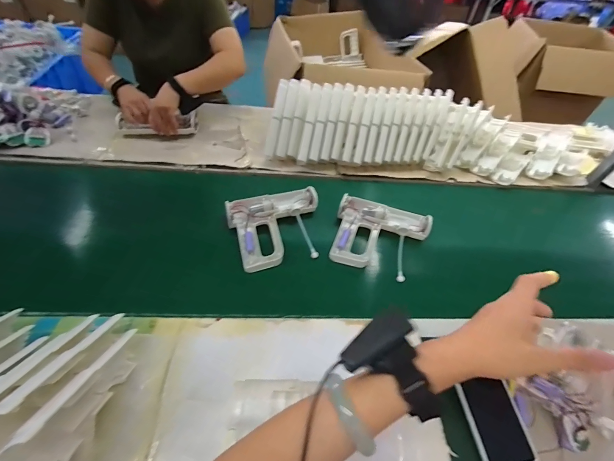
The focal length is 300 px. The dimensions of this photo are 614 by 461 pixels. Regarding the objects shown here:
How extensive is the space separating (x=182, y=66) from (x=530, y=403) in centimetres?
137.0

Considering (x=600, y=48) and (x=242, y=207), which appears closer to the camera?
(x=242, y=207)

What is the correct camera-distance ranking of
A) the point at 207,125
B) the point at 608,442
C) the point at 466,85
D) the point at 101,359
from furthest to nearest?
1. the point at 466,85
2. the point at 207,125
3. the point at 608,442
4. the point at 101,359

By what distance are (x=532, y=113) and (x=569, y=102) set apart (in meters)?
0.191

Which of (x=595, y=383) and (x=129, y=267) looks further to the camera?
(x=129, y=267)

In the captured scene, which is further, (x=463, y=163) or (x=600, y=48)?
(x=600, y=48)

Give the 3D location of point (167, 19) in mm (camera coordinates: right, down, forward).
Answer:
(-418, -632, 909)

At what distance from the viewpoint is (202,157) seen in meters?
0.971

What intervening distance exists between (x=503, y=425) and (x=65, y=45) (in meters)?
1.656

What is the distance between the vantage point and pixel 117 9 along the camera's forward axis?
0.758 metres

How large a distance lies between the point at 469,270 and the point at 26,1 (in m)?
2.284

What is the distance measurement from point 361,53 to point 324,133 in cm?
101.4

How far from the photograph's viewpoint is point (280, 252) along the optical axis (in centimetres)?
64.1

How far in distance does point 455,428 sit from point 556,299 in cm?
35.1

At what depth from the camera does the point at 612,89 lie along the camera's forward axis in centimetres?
155.2

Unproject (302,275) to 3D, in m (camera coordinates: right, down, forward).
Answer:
(-0.011, 0.097, 0.653)

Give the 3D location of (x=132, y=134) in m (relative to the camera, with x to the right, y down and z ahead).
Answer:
(-0.496, -0.272, 0.862)

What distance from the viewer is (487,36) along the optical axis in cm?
145.7

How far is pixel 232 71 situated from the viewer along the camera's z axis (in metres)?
0.899

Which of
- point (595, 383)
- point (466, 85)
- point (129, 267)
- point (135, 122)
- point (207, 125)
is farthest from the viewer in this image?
point (466, 85)

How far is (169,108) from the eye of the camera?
80.8 centimetres

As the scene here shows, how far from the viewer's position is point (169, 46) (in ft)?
3.346

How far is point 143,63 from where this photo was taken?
969mm
